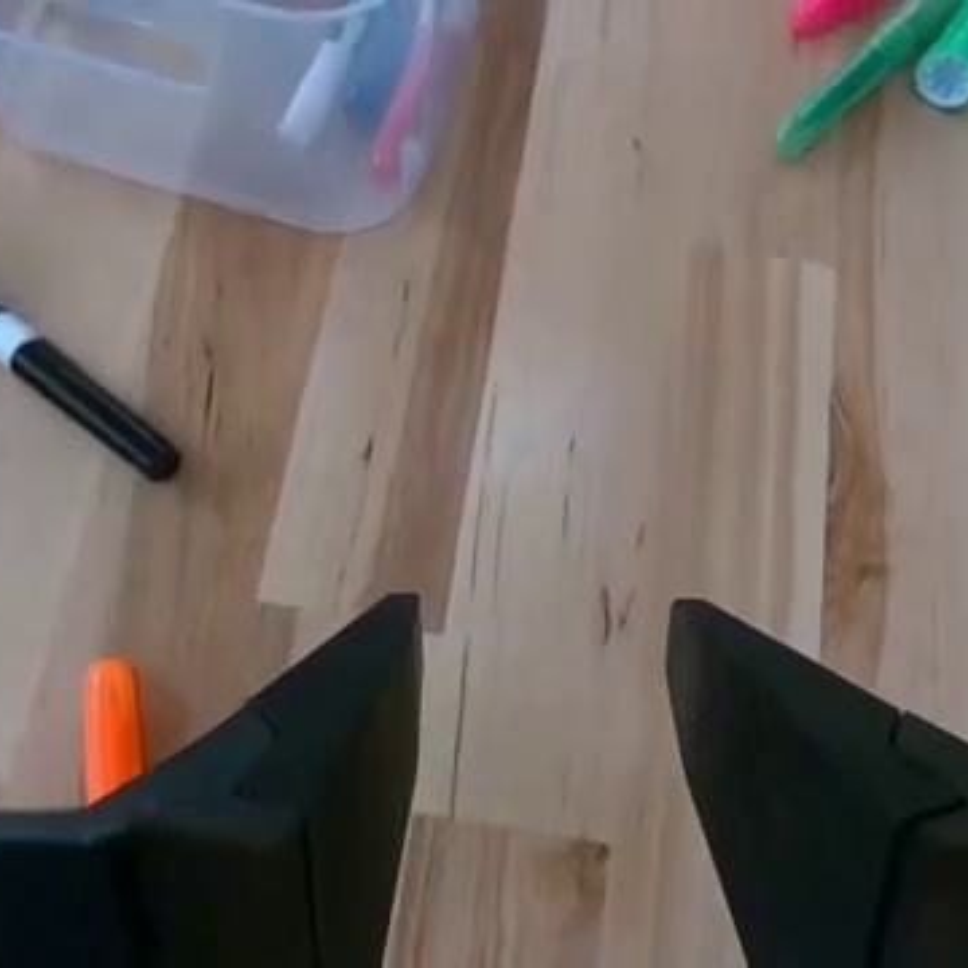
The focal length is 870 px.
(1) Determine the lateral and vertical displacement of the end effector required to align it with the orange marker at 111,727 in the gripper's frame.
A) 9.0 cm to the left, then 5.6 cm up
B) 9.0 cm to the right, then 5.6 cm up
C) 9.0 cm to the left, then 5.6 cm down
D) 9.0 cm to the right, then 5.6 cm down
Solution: C)
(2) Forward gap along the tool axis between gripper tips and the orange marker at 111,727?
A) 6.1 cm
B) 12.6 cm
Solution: A)
